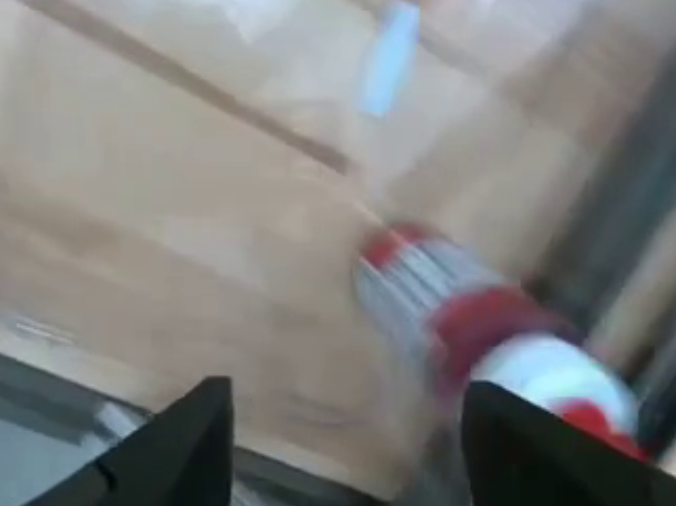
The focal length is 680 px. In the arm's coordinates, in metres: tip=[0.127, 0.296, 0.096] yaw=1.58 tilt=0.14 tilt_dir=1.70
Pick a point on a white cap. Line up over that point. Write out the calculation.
White cap: pixel (538, 376)
Going straight down, the gripper lands at: (270, 231)
Offset right in the picture ≈ 0.041 m
Offset up in the picture ≈ -0.006 m
Picture right, in the arm's axes = (cos(yaw), sin(yaw)) = (cos(1.58), sin(1.58)) = (-0.009, 1.000)
Picture up, in the arm's axes = (-sin(yaw), cos(yaw)) = (-1.000, -0.009)
Move = offset right · picture right + offset up · picture up = 0.041 · (-0.009, 1.000) + (-0.006) · (-1.000, -0.009) = (0.006, 0.041) m
New position = tip + move = (0.127, 0.296) + (0.006, 0.041) = (0.133, 0.337) m
Distance to move = √(0.006² + 0.041²) = 0.041 m
Lined up already (within 0.02 m)? 0.041 ≥ 0.02, so no
